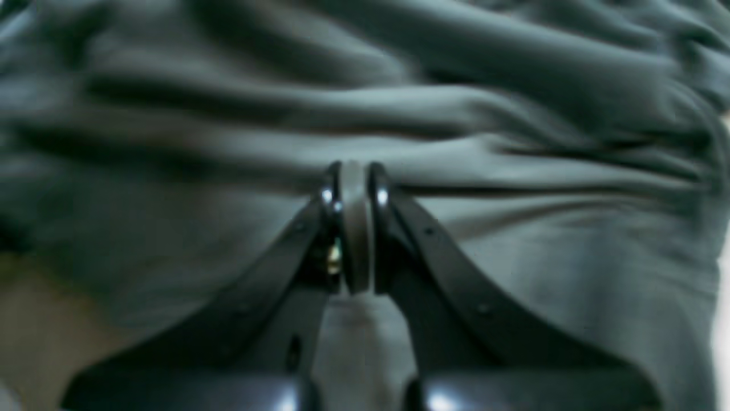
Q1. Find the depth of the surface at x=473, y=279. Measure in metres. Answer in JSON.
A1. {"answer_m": 0.065}

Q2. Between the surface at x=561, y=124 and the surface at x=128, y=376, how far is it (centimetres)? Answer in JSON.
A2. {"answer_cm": 21.7}

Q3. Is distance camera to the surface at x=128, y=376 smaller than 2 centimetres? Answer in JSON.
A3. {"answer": false}

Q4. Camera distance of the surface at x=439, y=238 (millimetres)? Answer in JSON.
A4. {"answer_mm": 79}

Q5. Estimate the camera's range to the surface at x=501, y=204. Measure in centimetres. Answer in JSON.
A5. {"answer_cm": 17.6}

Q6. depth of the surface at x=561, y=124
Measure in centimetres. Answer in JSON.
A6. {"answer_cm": 18.4}

